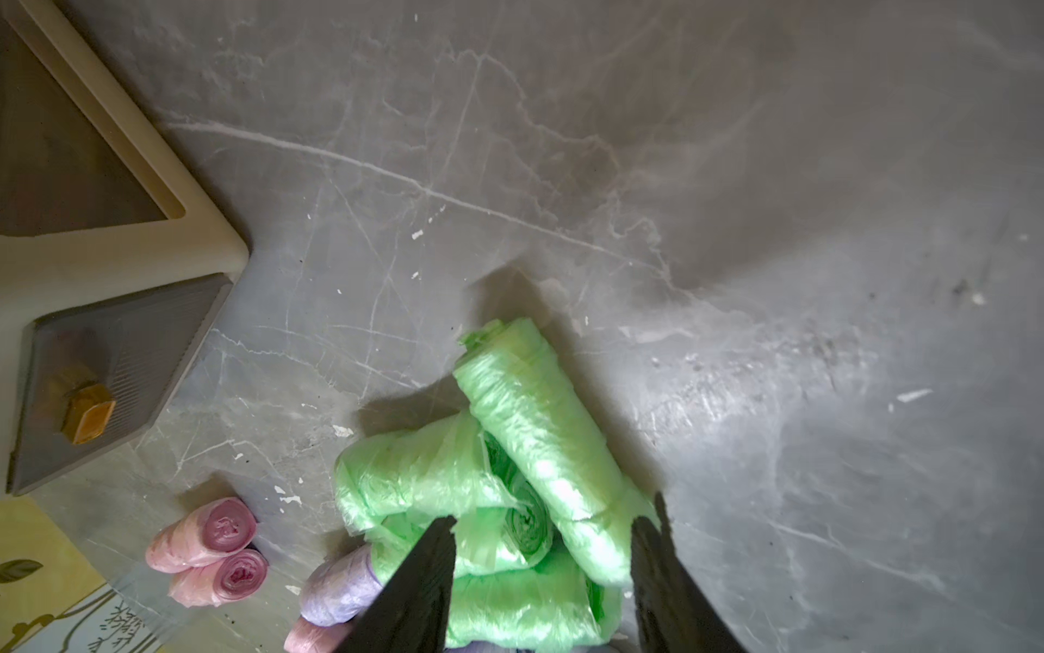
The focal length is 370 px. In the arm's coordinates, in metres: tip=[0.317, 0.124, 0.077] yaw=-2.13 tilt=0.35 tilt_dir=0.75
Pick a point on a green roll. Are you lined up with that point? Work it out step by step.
Green roll: at (527, 406)
Going straight down, the gripper lands at: (579, 422)
Error right in the picture ≈ -0.019 m
Error up in the picture ≈ 0.007 m
Picture right, in the arm's axes = (cos(yaw), sin(yaw)) = (cos(-2.13), sin(-2.13)) = (-0.531, -0.848)
Picture up, in the arm's axes = (-sin(yaw), cos(yaw)) = (0.848, -0.531)
Move = error right × picture right + error up × picture up = -0.019 × (-0.531, -0.848) + 0.007 × (0.848, -0.531) = (0.016, 0.012) m
Target = tip + move = (0.317, 0.124) + (0.016, 0.012) = (0.333, 0.136) m
Length of the move = √(0.016² + 0.012²) = 0.02000 m
Lined up (within 0.02 m)? 0.02000 ≥ 0.02, so no
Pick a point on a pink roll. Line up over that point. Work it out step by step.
Pink roll: at (215, 531)
Going straight down, the gripper lands at: (579, 422)
Error right in the picture ≈ -0.276 m
Error up in the picture ≈ -0.156 m
Picture right, in the arm's axes = (cos(yaw), sin(yaw)) = (cos(-2.13), sin(-2.13)) = (-0.531, -0.848)
Picture up, in the arm's axes = (-sin(yaw), cos(yaw)) = (0.848, -0.531)
Move = error right × picture right + error up × picture up = -0.276 × (-0.531, -0.848) + (-0.156) × (0.848, -0.531) = (0.014, 0.317) m
Target = tip + move = (0.317, 0.124) + (0.014, 0.317) = (0.331, 0.441) m
Length of the move = √(0.014² + 0.317²) = 0.317 m
Lined up already (within 0.02 m)? 0.317 ≥ 0.02, so no
